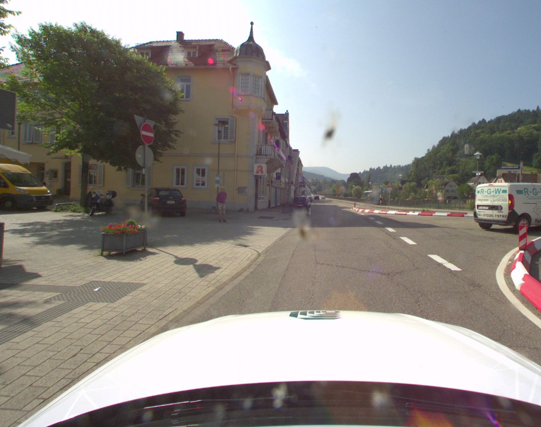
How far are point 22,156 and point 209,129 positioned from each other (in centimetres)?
1665

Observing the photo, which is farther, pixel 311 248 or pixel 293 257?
pixel 311 248

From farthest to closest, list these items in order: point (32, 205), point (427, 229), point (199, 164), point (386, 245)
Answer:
point (199, 164), point (32, 205), point (427, 229), point (386, 245)

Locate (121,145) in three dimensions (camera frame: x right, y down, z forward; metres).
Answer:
(-7.82, -3.64, 17.58)

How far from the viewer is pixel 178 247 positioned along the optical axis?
8.80 m

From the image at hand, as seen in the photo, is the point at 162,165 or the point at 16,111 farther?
the point at 162,165

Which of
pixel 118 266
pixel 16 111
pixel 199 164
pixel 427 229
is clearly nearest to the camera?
pixel 118 266

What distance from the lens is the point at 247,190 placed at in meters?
22.8

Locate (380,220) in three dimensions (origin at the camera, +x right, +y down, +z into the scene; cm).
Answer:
(605, 37, 1616)

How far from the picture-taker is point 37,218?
51.2ft

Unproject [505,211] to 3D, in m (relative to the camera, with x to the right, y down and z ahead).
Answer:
(8.38, -0.04, 9.99)

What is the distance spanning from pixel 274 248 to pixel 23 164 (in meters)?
5.98

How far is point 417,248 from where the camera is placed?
7.98 meters

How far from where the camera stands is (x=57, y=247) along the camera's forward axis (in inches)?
339

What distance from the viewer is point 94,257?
7429 mm

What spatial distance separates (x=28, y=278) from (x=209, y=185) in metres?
18.0

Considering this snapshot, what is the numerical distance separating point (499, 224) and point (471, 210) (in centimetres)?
116

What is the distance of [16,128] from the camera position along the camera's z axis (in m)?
9.07

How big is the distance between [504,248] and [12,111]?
44.6 feet

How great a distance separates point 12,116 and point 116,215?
9.02m

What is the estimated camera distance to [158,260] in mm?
7164

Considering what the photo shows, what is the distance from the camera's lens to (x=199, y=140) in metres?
23.4

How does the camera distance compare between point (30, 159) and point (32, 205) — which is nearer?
point (30, 159)
